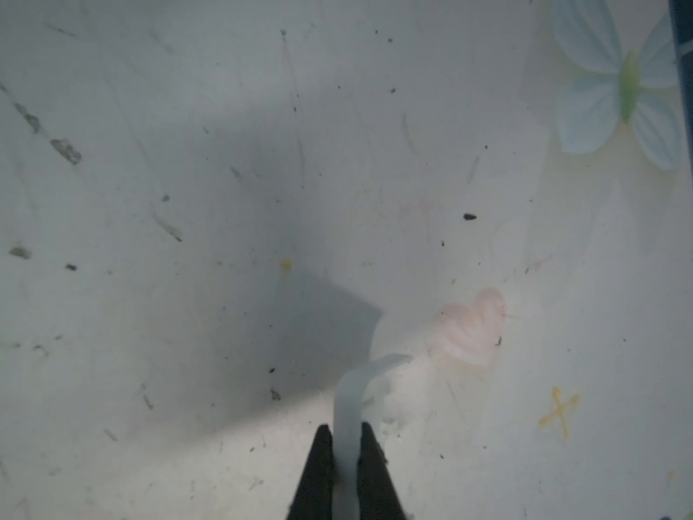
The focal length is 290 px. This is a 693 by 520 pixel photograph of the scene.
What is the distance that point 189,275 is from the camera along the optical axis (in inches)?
3.96

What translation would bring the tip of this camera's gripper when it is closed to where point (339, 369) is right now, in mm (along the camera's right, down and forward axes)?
(0, -13, 23)

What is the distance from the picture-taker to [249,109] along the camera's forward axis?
0.345 feet

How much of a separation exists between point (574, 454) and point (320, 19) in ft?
0.725

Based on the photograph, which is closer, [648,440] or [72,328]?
[72,328]

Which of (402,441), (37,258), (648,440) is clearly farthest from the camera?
(648,440)

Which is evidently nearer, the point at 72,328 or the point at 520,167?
the point at 72,328

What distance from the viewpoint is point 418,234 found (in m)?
0.123

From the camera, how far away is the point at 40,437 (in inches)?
3.52

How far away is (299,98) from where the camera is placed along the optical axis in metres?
0.110

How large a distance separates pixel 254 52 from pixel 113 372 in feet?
0.372

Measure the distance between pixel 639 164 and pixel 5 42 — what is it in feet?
0.852

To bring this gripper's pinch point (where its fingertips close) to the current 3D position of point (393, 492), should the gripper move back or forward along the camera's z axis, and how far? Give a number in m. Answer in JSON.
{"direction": "back", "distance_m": 0.026}

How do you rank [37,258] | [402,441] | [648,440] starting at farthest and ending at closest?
[648,440] → [402,441] → [37,258]

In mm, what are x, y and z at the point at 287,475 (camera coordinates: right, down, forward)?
(-23, 79, 111)

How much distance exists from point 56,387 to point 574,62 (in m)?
0.241

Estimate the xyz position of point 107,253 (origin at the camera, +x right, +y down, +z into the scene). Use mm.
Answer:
(-78, -2, 94)

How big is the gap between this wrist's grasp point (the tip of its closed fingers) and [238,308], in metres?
0.054

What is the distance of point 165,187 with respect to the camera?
0.098m

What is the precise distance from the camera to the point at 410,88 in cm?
12.1

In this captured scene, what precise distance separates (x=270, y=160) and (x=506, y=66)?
4.34 inches

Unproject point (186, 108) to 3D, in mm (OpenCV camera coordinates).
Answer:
(-54, -47, 100)

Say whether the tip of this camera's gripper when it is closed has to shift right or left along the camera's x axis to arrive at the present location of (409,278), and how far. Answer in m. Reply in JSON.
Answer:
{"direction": "right", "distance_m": 0.029}

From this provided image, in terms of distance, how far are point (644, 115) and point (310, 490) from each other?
0.718 feet

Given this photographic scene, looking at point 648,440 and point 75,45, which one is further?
point 648,440

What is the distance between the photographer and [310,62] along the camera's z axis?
110 mm

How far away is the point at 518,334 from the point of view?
0.453 feet
